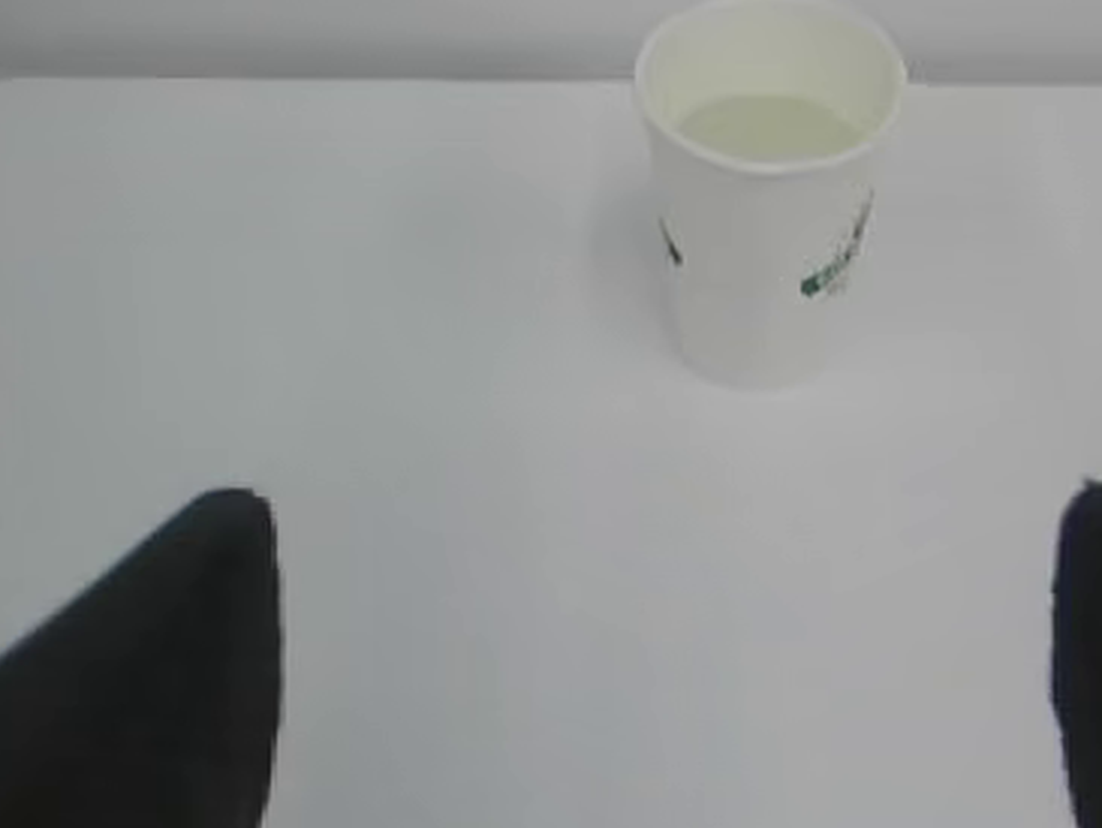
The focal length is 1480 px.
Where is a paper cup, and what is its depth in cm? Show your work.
Position in the image: (772, 185)
Opposite edges: (650, 156), (868, 217)
Size in the image = √((868 − 650)² + (217 − 156)²) = 226 px
Physical size ≈ 6.8 cm
Depth = focal length × physical size / size in the image = 1480 × 6.8 / 226 = 44.5 cm
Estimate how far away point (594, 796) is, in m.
0.402
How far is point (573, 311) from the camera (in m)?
0.540
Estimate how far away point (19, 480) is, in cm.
48.7
